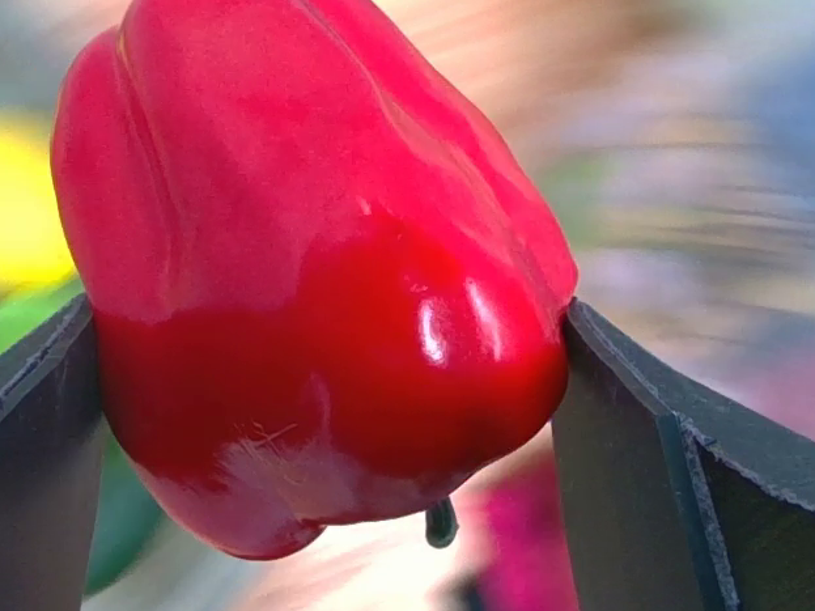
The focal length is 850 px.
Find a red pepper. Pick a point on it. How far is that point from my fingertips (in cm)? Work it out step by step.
Where the fingertips would meet: pixel (337, 323), depth ≈ 14.9 cm
Red pepper: pixel (321, 247), depth ≈ 10.8 cm
Forward = object depth - fingertip depth = 10.8 - 14.9 = -4.1 cm
Right of the fingertips ≈ -0.2 cm
Down from the fingertips ≈ -1.5 cm
Distance = √(forward² + right² + down²) = √((-4.1)² + (-0.2)² + (-1.5)²) = 4.4 cm
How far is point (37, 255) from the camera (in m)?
0.365
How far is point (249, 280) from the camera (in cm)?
11.1
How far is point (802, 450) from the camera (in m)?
0.085
